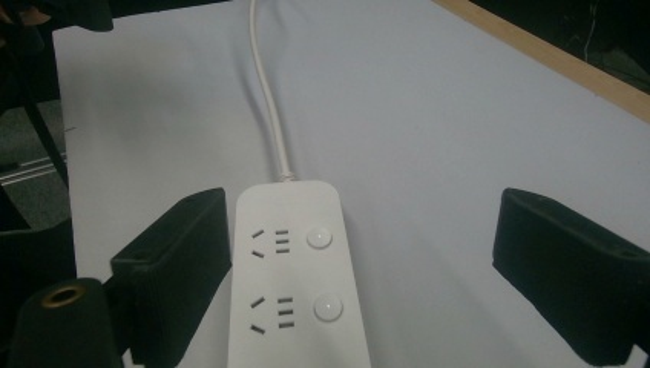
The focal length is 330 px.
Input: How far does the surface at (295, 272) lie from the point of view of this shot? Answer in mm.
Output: Roughly 188 mm from the viewpoint.
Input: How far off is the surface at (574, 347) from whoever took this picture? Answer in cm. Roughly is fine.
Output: About 7 cm.
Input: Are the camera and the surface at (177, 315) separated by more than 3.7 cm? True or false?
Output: true
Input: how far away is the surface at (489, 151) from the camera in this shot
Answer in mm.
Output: It's about 306 mm away.
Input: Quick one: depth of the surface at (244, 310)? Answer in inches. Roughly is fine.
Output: The surface at (244, 310) sits about 7 in away.
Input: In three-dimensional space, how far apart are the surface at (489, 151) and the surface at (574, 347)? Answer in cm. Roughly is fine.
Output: The distance is about 26 cm.
